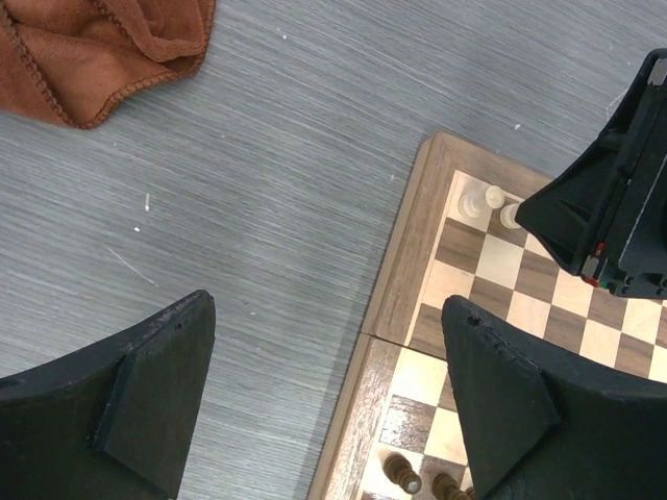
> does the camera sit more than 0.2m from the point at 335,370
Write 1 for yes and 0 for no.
1
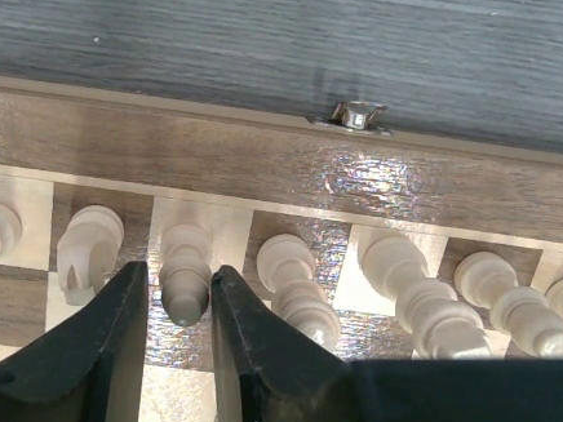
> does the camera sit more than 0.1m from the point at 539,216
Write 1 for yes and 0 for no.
1
